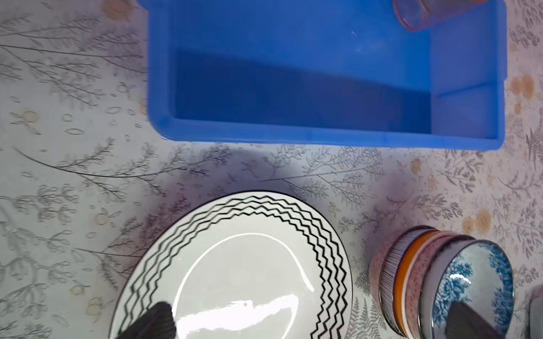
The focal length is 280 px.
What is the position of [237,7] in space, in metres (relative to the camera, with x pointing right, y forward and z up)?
(-0.033, 0.288, 0.154)

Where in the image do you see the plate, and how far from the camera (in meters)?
[234,285], 0.284 meters

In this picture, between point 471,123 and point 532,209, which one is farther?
point 532,209

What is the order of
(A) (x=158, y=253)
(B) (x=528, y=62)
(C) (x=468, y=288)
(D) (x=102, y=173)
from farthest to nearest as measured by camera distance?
(B) (x=528, y=62) → (C) (x=468, y=288) → (D) (x=102, y=173) → (A) (x=158, y=253)

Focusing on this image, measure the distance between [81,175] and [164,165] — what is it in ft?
0.20

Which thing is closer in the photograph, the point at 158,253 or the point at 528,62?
the point at 158,253

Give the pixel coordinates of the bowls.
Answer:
(444, 285)

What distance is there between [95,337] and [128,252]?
2.63 inches

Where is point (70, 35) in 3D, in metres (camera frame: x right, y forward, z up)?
(-0.161, 0.254, 0.103)

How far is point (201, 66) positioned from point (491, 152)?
0.47 meters

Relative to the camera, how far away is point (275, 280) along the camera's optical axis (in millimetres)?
296

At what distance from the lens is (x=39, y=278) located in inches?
9.98

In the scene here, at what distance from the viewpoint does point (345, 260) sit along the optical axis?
0.924 ft

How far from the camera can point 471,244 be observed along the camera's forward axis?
0.24 metres

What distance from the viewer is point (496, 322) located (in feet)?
0.87

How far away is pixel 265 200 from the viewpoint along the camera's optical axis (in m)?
0.26

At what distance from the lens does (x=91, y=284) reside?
264 millimetres

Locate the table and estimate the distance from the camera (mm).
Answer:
[29,66], 247 mm

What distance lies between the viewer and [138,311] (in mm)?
241

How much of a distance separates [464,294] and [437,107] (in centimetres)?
22.4
